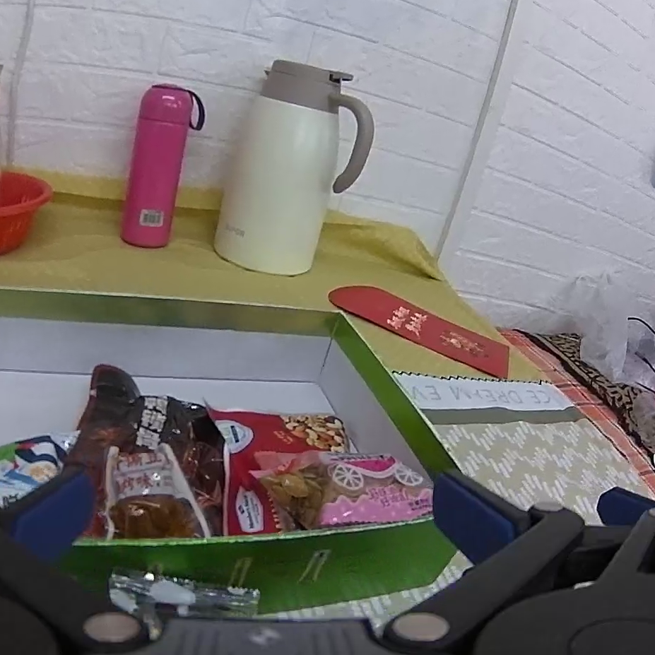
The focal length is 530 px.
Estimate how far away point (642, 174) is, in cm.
84.4
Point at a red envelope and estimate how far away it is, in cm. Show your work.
Position in the image: (376, 305)
Endpoints: (337, 288), (508, 365)
Apparent size = sqrt((508 - 337)^2 + (365 - 288)^2) = 188 px
Physical size: about 22.5 cm
Depth = focal length * physical size / apparent size = 530 * 22.5 / 188 = 63.4 cm
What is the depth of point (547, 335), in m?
0.930
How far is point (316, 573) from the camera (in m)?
0.229
